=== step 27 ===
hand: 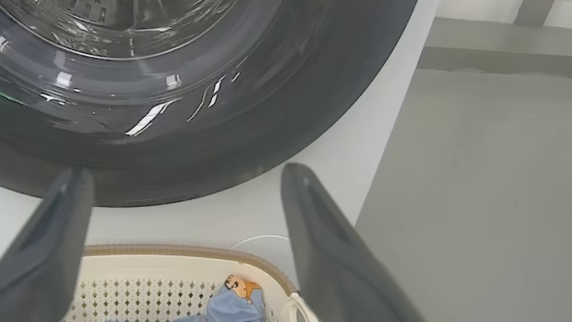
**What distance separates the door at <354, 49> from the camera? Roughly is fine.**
approximately 40 centimetres

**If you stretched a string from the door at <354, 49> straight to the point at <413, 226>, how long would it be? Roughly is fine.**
approximately 52 centimetres

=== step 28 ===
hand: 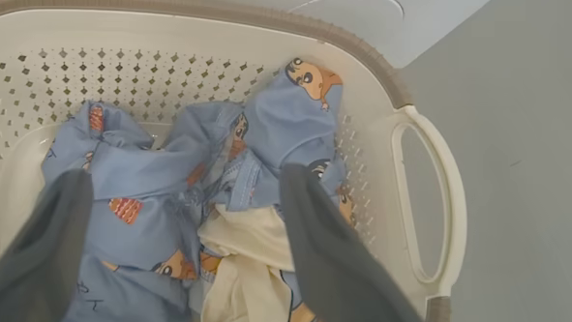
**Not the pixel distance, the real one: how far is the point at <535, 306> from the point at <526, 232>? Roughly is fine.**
approximately 7 centimetres

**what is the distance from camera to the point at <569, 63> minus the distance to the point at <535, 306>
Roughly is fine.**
approximately 13 centimetres

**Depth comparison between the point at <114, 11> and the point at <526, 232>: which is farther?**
the point at <526, 232>

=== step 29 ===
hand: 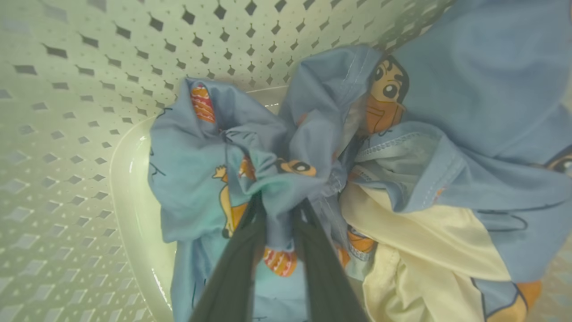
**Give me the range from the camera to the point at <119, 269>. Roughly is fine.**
approximately 13 centimetres

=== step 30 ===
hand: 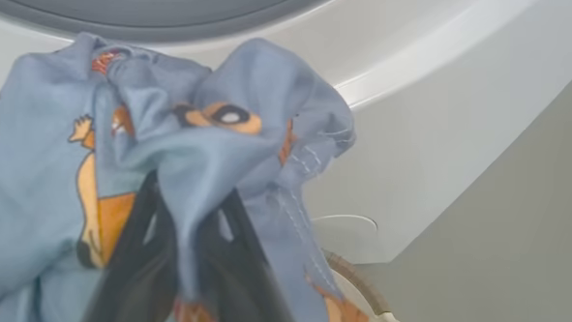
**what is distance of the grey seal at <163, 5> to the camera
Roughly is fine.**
approximately 24 centimetres

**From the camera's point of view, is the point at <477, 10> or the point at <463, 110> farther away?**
the point at <463, 110>

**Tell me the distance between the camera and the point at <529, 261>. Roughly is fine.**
approximately 64 centimetres

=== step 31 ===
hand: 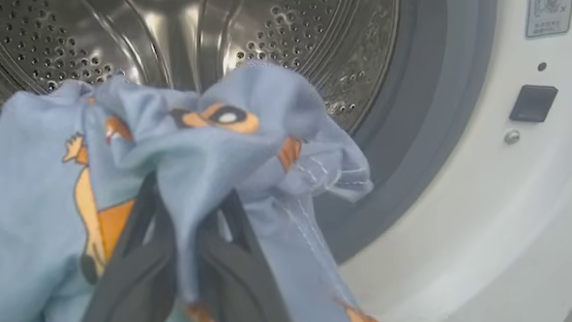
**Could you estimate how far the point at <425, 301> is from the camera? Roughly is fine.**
approximately 35 centimetres

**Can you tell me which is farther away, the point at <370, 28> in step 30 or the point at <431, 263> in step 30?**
the point at <431, 263> in step 30

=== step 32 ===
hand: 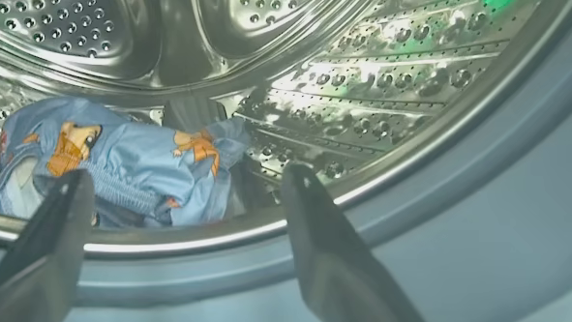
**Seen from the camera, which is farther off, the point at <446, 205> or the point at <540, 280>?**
the point at <446, 205>

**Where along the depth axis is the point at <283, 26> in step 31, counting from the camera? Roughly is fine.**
approximately 54 centimetres

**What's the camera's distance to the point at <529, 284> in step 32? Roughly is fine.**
approximately 17 centimetres

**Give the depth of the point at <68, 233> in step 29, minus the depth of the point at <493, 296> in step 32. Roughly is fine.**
-7 centimetres

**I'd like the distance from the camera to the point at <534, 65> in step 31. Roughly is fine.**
approximately 28 centimetres

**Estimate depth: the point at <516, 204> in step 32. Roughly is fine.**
approximately 18 centimetres

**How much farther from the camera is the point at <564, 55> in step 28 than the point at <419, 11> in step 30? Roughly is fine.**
33 centimetres

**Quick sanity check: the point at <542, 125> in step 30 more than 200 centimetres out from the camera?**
nope

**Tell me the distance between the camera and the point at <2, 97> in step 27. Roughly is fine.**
approximately 37 centimetres

